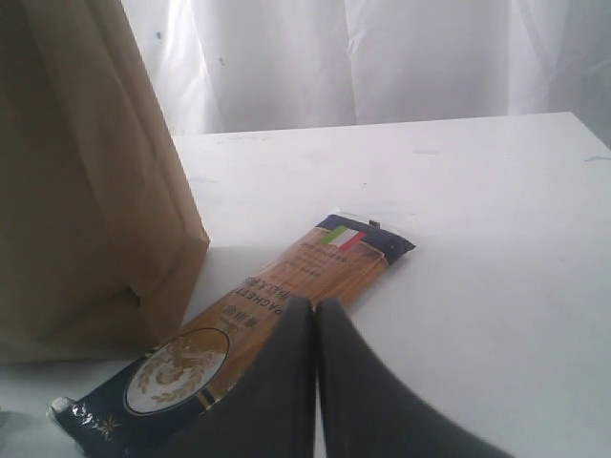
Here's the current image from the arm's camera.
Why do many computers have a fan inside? The fan moves air over the parts to keep them from overheating.
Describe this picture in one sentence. A long, shiny brown and black packet lies on a white surface beside a large brown paper-like object, with a dark gripper at the bottom and a pale, translucent sheet behind.
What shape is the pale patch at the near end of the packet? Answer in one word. Oval
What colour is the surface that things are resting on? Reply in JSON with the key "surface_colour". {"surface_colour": "white"}
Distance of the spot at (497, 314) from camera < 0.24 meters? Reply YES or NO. NO
